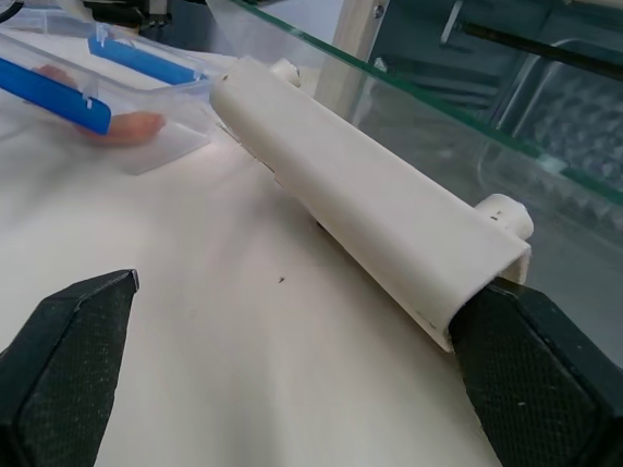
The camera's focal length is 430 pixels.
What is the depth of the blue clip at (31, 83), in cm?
29.7
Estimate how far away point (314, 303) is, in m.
0.240
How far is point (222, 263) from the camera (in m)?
0.252
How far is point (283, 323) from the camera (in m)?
0.222
